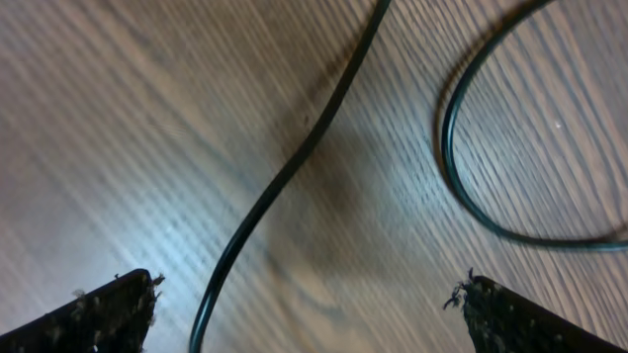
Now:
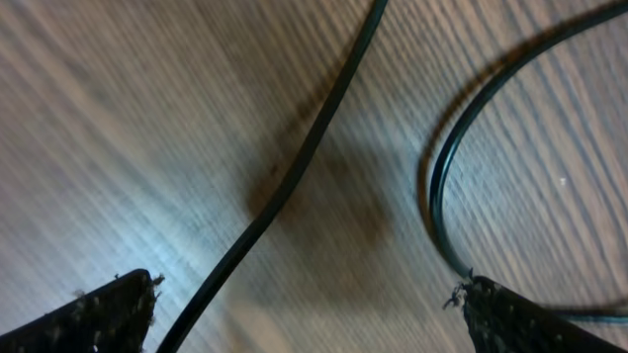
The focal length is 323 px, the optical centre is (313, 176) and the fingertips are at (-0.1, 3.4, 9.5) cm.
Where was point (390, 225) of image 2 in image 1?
[407, 168]
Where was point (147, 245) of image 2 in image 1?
[197, 189]
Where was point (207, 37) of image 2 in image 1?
[248, 5]
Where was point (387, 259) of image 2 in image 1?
[404, 198]
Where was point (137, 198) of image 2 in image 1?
[188, 147]
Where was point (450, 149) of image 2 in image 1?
[455, 104]
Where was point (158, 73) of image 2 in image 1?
[207, 39]
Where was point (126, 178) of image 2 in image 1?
[179, 130]
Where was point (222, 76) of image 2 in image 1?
[261, 40]
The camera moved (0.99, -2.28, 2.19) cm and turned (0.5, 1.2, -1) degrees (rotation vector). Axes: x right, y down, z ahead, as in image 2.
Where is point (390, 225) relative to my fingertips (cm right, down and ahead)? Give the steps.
In image 1: (407, 168)
Lens distortion: small
With the camera's turn undone = (407, 168) rotated by (-0.5, -1.2, 1) degrees = (400, 172)
Parallax in y = 172 - 225 = -53 px
Pixels from centre = 172 - 176 = -4 px
Depth = (focal length * move down - pixels from centre * move ahead) / parallax = (323 * (-2.28) - (-4) * 2.19) / (-53) = (-736.44 - (-8.76)) / (-53) = -727.68 / (-53) = 13.7 cm
Right of the camera = (x - centre x) * depth / focal length = (390 - 313) * 13.7 / 323 = 3.3 cm
Down from the camera = (y - centre y) * depth / focal length = (225 - 176) * 13.7 / 323 = 2.1 cm
From the fingertips = (right, down, depth) - fingertips = (3.3, 2.1, 13.7) - (-0.1, 3.4, 9.5) = (3.4, -1.3, 4.2) cm
If I closed now, would that point be between the fingertips? no
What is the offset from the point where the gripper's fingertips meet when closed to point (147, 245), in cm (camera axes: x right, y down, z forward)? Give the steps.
In image 1: (197, 189)
Lens distortion: small
With the camera's turn undone = (197, 189) rotated by (-0.5, -1.2, 1) degrees = (189, 190)
Parallax in y = 190 - 245 = -55 px
Pixels from centre = 190 - 176 = 14 px
Depth = (focal length * move down - pixels from centre * move ahead) / parallax = (323 * (-2.28) - 14 * 2.19) / (-55) = (-736.44 - 30.66) / (-55) = -767.1 / (-55) = 13.9 cm
Right of the camera = (x - centre x) * depth / focal length = (147 - 313) * 13.9 / 323 = -7.1 cm
Down from the camera = (y - centre y) * depth / focal length = (245 - 176) * 13.9 / 323 = 3.0 cm
From the fingertips = (right, down, depth) - fingertips = (-7.1, 3.0, 13.9) - (-0.1, 3.4, 9.5) = (-7.0, -0.4, 4.4) cm
If I closed now, would that point be between the fingertips? no
